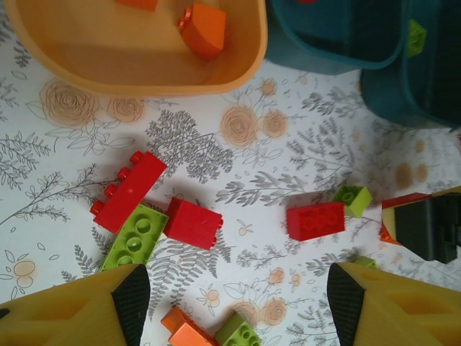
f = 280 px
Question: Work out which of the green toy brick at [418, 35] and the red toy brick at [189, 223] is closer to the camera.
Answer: red toy brick

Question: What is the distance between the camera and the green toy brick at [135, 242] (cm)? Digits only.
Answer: 23.1

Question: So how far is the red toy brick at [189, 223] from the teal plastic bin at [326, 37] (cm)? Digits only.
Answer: 26.3

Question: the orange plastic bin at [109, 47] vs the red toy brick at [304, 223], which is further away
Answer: red toy brick

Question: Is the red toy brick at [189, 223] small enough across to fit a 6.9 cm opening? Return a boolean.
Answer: true

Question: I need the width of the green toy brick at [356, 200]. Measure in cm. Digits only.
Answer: 3.5

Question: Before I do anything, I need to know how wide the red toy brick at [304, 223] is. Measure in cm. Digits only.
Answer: 3.4

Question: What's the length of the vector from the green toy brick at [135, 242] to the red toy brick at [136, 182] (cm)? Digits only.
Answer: 5.6

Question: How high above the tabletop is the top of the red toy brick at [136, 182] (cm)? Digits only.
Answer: 3.2

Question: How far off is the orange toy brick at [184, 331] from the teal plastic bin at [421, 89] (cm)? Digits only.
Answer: 43.4

